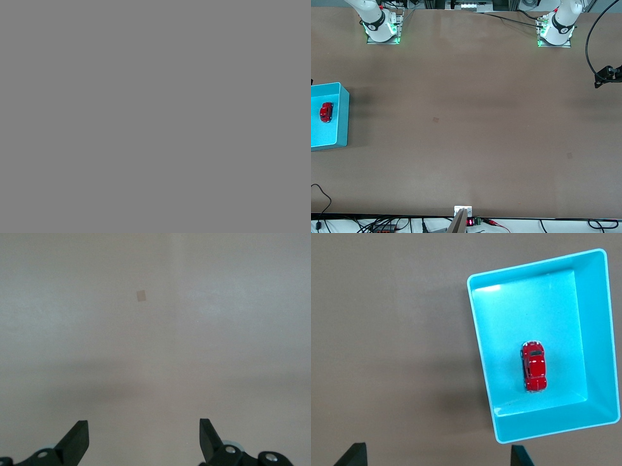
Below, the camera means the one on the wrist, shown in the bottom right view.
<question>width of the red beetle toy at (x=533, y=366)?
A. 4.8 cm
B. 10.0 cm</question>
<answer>A. 4.8 cm</answer>
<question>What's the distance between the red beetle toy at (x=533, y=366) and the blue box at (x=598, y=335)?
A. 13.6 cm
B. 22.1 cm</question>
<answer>A. 13.6 cm</answer>
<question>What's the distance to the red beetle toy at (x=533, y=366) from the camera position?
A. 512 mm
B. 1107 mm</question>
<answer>A. 512 mm</answer>
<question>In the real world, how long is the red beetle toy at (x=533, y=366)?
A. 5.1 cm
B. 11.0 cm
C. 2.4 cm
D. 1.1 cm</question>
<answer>B. 11.0 cm</answer>
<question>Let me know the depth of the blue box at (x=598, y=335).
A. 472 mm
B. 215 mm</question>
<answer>A. 472 mm</answer>
